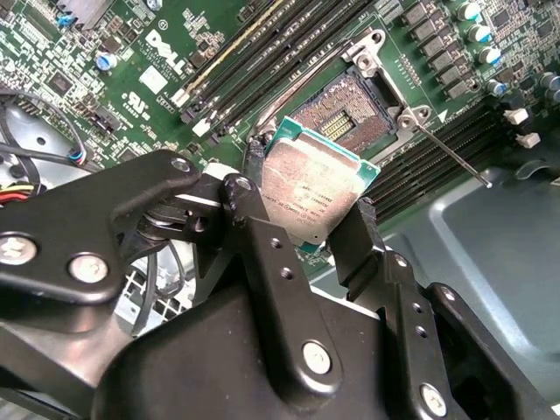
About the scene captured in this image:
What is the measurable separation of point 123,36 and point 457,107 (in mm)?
204

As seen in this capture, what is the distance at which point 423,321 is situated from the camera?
0.089m

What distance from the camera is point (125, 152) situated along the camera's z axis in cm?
23.3

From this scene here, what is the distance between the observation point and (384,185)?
0.242 metres

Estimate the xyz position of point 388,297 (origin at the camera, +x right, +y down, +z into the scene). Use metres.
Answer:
(0.031, 0.026, 0.099)

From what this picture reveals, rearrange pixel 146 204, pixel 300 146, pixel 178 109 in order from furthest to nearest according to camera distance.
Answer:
pixel 178 109 > pixel 300 146 > pixel 146 204

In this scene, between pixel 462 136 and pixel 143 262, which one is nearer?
pixel 462 136

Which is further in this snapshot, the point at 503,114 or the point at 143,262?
the point at 143,262

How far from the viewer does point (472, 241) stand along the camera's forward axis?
21.2 cm

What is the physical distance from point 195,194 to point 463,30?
181mm

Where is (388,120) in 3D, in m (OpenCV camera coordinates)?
(0.068, -0.055, 0.216)

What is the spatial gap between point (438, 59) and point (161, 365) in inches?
8.22

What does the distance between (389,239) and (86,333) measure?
0.752 feet

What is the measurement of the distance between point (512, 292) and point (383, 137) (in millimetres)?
114

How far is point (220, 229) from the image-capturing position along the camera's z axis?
11.7 cm

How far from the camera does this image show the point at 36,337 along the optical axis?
0.189ft

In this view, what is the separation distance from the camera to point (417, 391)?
66 mm

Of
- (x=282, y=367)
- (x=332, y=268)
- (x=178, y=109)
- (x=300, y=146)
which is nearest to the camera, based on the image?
(x=282, y=367)

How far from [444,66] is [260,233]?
171mm

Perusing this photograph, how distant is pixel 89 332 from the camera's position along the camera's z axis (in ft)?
0.205

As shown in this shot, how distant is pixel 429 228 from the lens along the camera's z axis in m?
0.239

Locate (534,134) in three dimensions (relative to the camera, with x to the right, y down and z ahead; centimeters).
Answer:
(15.4, -4.5, 20.7)

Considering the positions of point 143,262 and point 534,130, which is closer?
point 534,130
